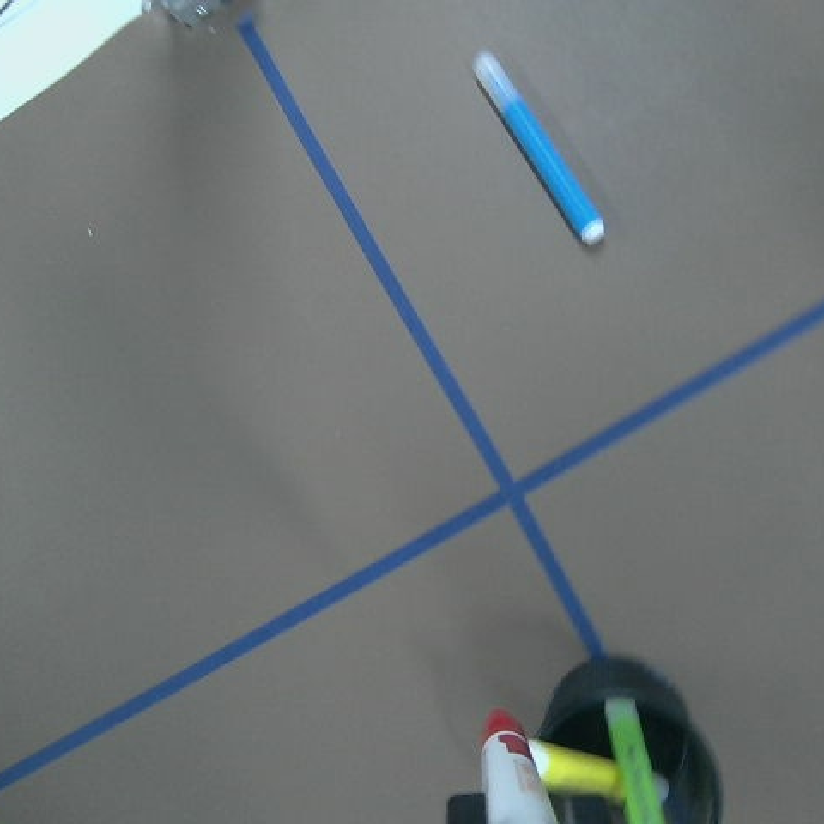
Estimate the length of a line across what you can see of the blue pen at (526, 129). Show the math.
True size ≈ 14.1 cm
Opposite edges: (479, 54), (598, 241)
Apparent size = √((598 - 479)² + (241 - 54)²) = 222 px
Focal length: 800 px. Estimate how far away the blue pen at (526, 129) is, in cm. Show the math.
Distance from the camera = focal length · true size / apparent size = 800 · 14.1 / 222 = 50.8 cm
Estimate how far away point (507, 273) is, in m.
0.491
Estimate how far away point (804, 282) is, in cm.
46.3
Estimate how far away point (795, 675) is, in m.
0.445
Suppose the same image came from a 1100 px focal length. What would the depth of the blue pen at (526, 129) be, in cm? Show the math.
Distance from the camera = focal length · true size / apparent size = 1100 · 14.1 / 222 = 69.9 cm
